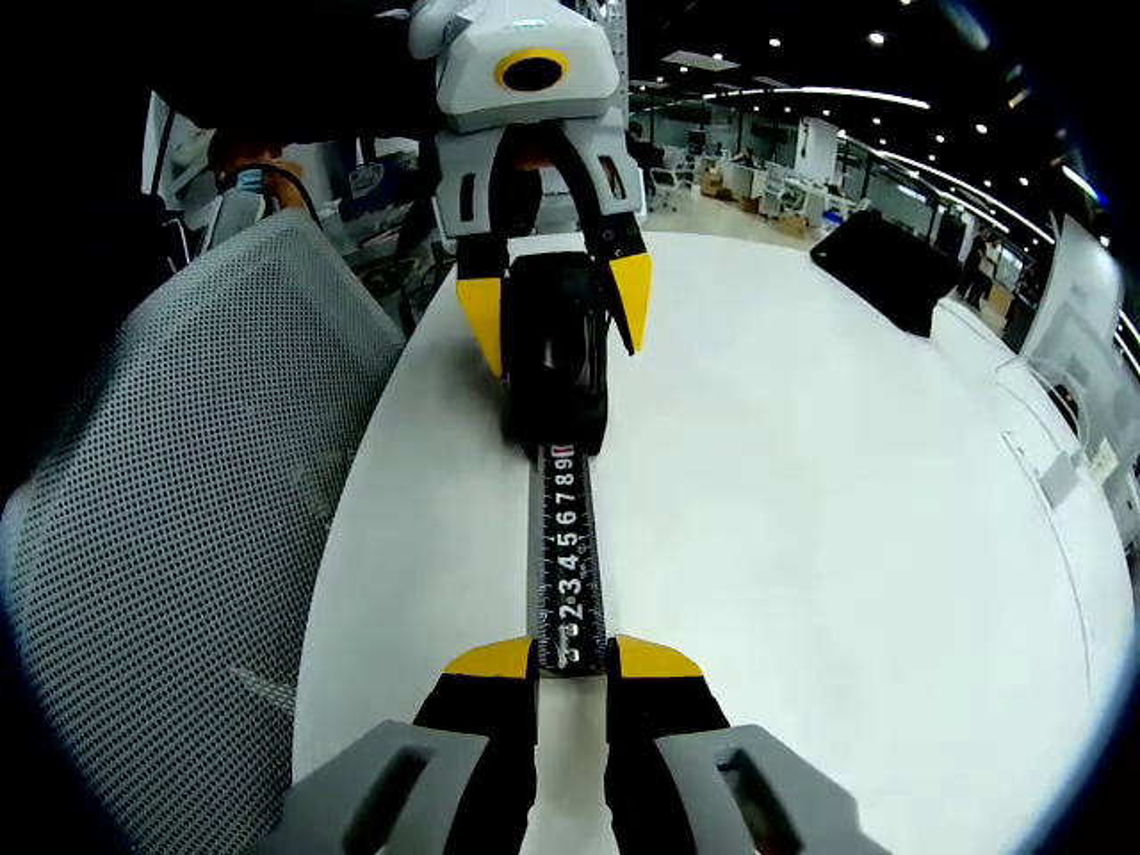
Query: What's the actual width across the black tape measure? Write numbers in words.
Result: twenty millimetres
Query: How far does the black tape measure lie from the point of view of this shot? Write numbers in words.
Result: one hundred nineteen millimetres
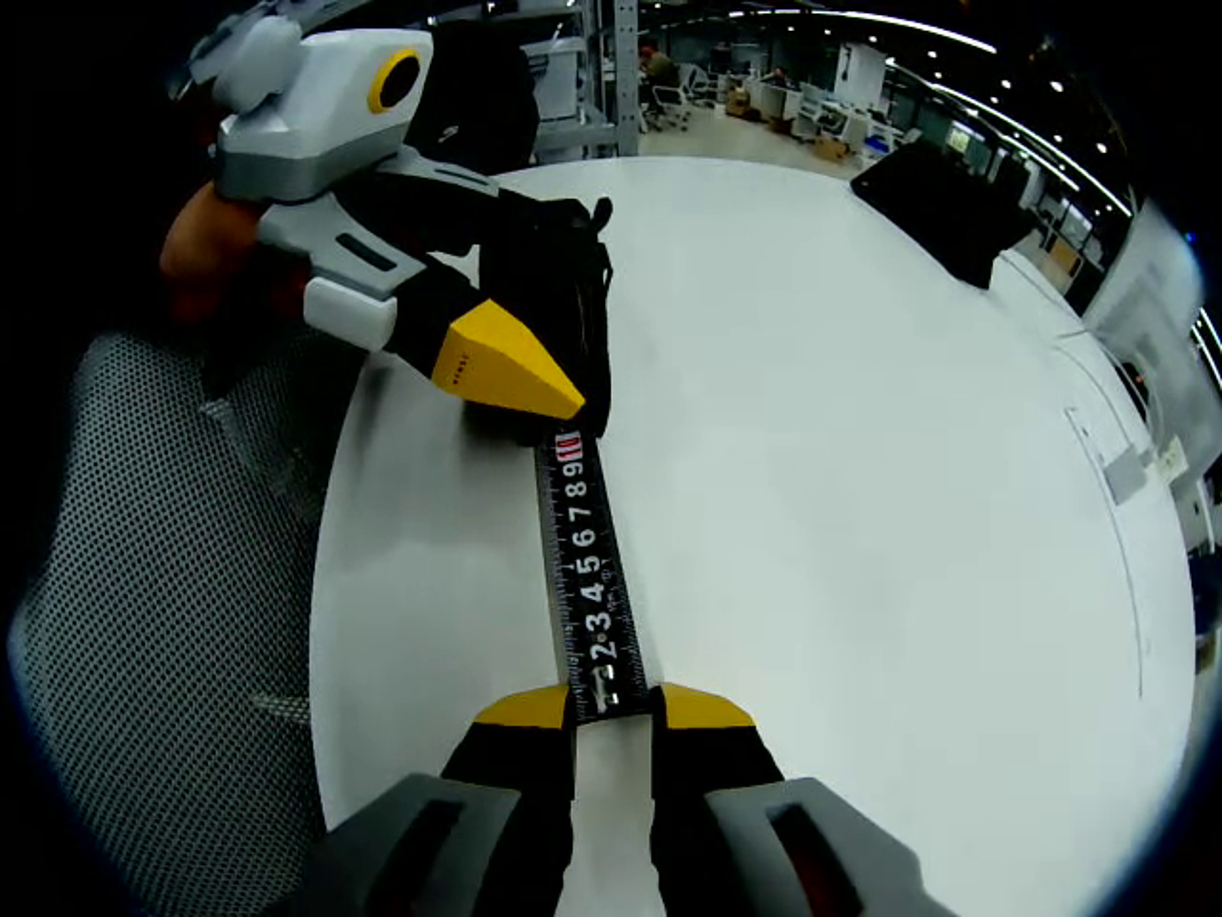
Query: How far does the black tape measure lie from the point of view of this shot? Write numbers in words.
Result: one hundred nineteen millimetres
